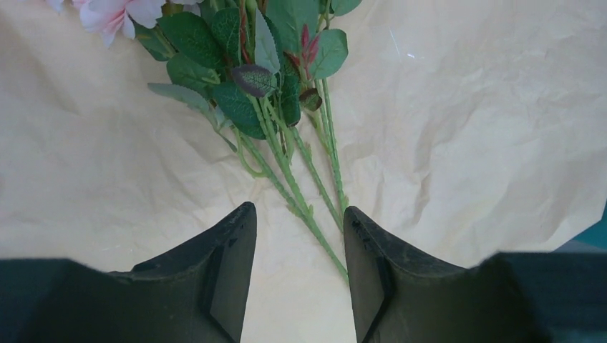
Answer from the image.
From the tips of the fingers, how far is it to the bouquet?
A) 10 cm B) 19 cm
=> A
